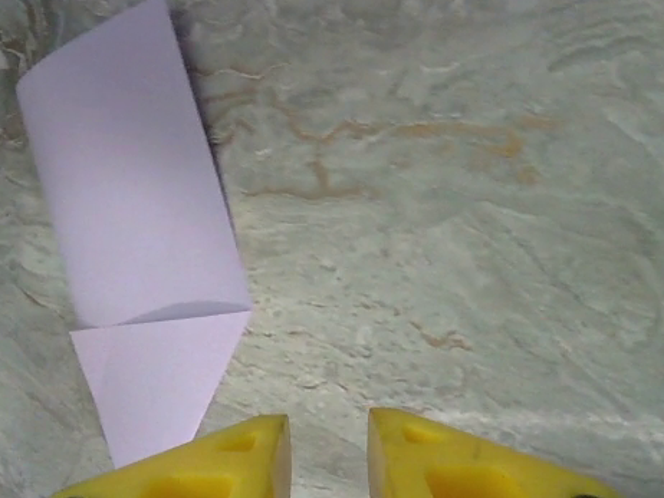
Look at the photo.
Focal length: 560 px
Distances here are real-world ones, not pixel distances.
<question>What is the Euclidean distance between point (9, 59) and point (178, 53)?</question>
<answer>Roughly 11.7 cm.</answer>
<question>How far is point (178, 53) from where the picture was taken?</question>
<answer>Roughly 17.6 cm.</answer>
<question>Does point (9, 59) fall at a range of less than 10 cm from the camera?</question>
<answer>No</answer>
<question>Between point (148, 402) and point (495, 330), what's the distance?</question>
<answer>I'd say 15.1 cm.</answer>
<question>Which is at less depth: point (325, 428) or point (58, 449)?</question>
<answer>Point (325, 428) is closer to the camera.</answer>
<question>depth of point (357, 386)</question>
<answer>The camera is 15.8 cm from point (357, 386).</answer>
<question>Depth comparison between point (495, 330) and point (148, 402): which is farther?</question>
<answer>Point (148, 402) is the more distant one.</answer>
